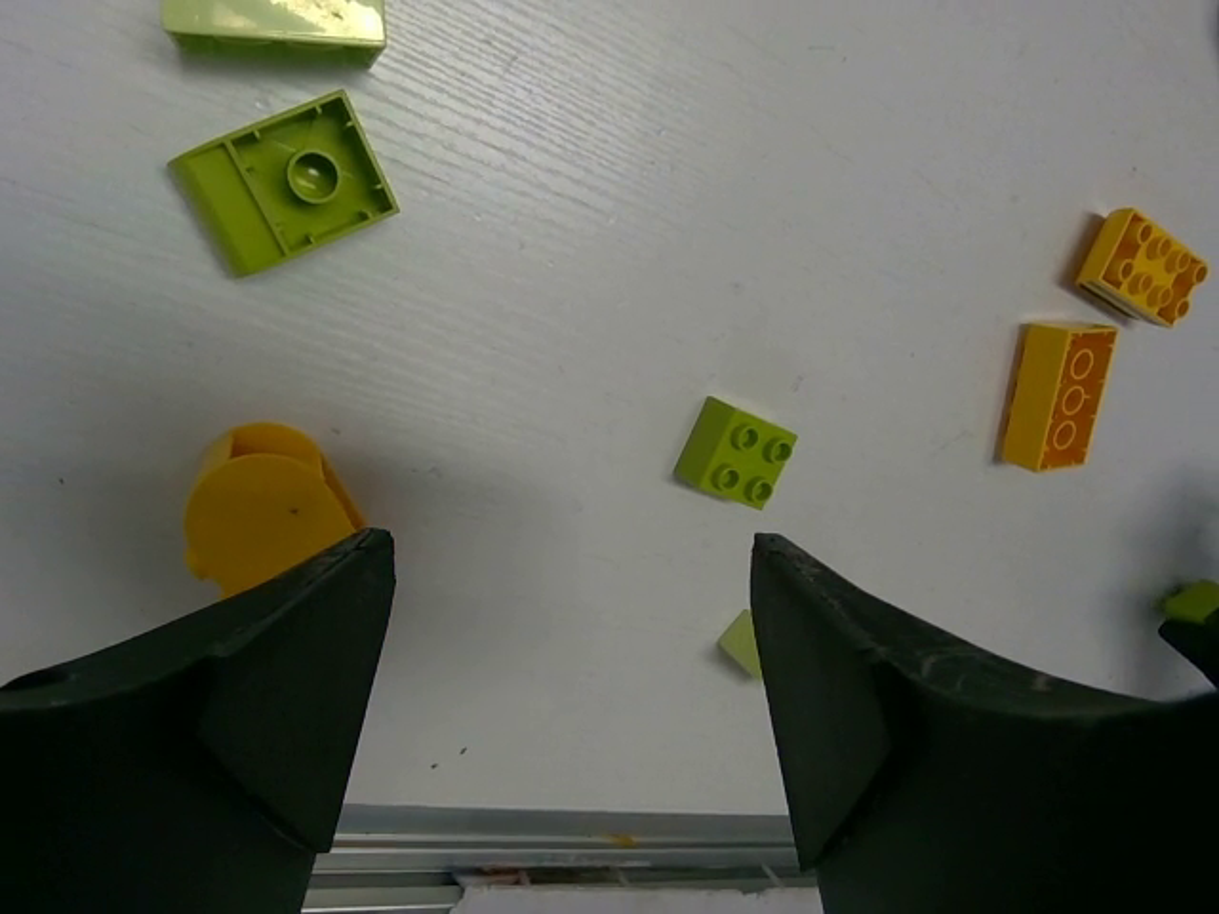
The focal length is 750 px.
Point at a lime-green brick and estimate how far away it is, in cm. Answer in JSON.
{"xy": [1191, 604], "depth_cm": 43.3}
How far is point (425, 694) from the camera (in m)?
0.27
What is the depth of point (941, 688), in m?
0.07
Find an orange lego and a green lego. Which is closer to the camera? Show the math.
Orange lego: at (1063, 357), depth ~ 31.1 cm
Green lego: at (286, 185), depth ~ 19.0 cm
Depths: 19.0 < 31.1
Closer: green lego
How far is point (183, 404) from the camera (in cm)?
21.2
